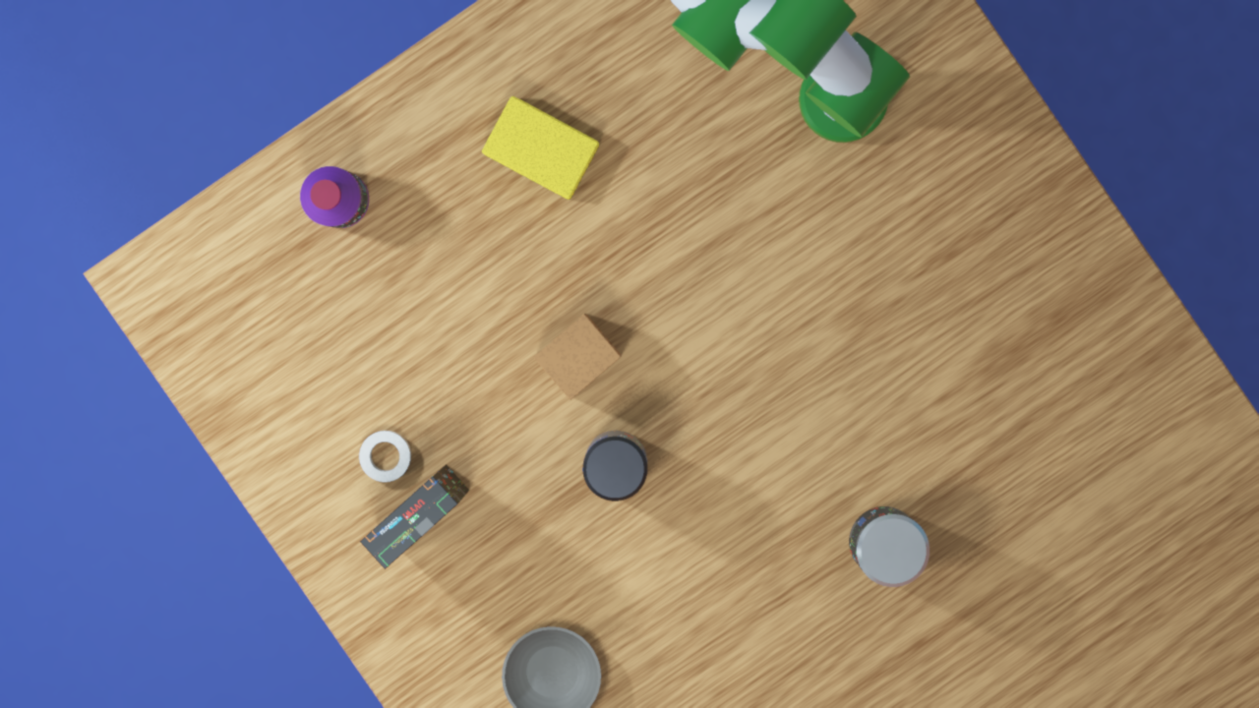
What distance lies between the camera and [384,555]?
2.647 metres

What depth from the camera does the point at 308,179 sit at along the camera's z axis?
2719 millimetres

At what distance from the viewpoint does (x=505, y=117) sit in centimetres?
278.5

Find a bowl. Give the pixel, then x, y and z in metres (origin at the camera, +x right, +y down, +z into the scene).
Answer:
(551, 671), at (-0.082, 0.335, 2.829)

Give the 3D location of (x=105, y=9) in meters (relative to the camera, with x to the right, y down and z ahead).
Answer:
(-0.702, -0.462, 3.593)

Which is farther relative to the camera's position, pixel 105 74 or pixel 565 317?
pixel 105 74

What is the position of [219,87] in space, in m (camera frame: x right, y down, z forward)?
(-0.549, -0.358, 3.595)

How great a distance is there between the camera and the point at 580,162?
278.6cm

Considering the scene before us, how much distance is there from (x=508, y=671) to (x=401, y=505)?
26.2cm

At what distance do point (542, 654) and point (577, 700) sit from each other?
2.41 inches

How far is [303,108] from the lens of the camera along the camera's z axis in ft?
11.797

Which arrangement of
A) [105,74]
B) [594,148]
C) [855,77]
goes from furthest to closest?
[105,74] > [594,148] > [855,77]

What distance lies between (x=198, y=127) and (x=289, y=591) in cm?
63.6

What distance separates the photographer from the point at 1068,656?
283.1 cm

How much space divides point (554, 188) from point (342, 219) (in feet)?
0.739

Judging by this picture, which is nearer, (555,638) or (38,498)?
(555,638)

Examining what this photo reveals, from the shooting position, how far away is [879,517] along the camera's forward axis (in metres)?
2.721

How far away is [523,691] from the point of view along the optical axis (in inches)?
111.12
